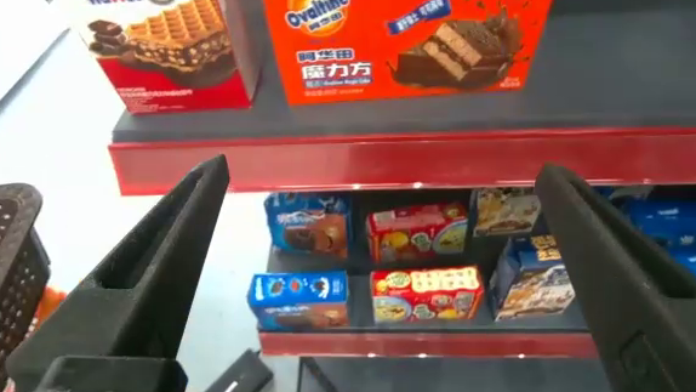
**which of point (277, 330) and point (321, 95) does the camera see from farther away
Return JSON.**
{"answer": "point (277, 330)"}

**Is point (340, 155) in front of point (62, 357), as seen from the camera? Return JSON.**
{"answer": false}

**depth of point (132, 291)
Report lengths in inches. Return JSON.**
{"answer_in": 3.1}

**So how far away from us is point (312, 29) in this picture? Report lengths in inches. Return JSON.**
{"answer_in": 9.4}

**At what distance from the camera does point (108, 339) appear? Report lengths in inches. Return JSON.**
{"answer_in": 2.7}

